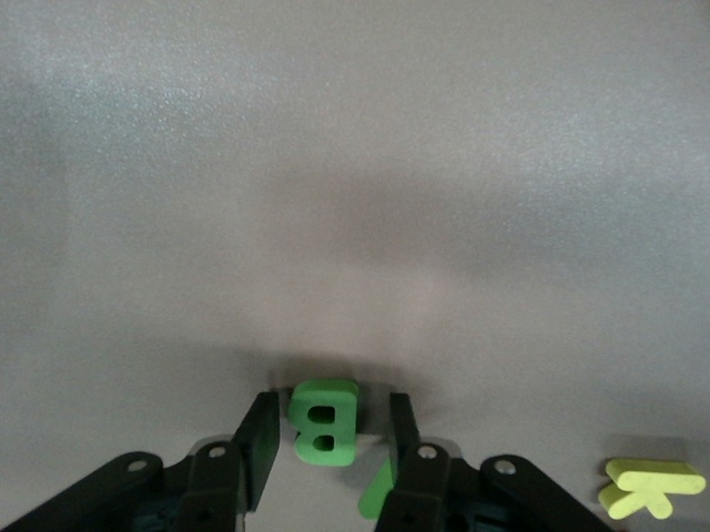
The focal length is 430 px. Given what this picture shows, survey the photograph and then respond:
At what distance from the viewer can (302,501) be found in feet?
0.562

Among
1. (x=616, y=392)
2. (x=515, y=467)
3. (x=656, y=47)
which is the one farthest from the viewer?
(x=616, y=392)

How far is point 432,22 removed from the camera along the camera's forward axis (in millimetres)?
128

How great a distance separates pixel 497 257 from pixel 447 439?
73mm

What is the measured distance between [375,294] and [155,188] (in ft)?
0.264

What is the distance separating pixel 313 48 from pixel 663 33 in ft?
0.348

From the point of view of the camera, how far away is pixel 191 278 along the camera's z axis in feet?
0.483

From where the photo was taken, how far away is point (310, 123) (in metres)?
0.135

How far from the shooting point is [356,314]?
0.151 metres

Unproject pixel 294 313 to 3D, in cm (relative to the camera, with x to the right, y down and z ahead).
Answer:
(-2.2, 1.5, 15.1)

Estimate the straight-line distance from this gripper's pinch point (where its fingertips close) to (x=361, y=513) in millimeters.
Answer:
35

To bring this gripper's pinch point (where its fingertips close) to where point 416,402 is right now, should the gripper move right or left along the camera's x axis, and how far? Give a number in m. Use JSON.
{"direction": "right", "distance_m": 0.032}

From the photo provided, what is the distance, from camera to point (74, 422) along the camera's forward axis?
0.528 ft

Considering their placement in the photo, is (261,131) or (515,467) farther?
(261,131)

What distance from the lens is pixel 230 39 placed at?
0.421 ft

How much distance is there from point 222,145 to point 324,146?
0.032m

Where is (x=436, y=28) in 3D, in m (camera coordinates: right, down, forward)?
(0.023, -0.073, 0.128)

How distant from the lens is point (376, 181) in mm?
140

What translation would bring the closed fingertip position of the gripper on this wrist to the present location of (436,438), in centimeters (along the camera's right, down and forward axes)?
(4.0, 0.2, 0.0)

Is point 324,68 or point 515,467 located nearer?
point 515,467

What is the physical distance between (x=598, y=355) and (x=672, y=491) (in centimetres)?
6.2

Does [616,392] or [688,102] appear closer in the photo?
[688,102]

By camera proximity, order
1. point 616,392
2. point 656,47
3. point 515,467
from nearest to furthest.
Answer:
point 515,467, point 656,47, point 616,392

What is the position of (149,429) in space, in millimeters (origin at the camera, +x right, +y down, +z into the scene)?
(-79, 60, 162)

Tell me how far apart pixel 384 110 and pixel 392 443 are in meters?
0.111

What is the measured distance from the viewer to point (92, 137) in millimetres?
135

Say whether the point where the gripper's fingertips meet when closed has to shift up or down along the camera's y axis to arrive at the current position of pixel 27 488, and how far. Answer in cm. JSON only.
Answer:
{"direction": "down", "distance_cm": 2.3}
